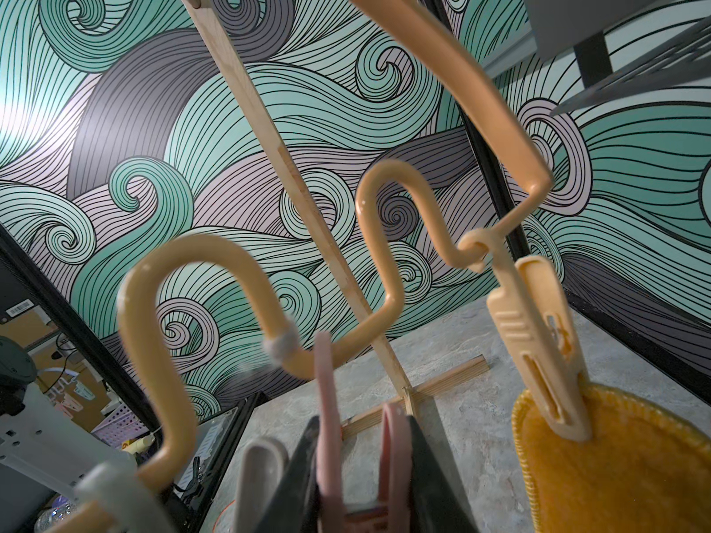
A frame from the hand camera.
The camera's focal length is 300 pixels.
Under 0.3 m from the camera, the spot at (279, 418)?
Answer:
no
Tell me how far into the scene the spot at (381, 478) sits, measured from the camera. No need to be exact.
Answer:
0.07 m
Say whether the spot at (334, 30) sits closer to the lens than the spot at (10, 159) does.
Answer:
yes
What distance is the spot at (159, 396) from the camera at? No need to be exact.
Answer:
0.09 m
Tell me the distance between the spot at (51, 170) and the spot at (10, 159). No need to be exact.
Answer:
0.09 m
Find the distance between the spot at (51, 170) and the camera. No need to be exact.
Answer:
0.69 m
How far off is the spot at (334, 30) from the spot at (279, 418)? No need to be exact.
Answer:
0.76 m
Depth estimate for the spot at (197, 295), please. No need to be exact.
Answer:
0.77 m
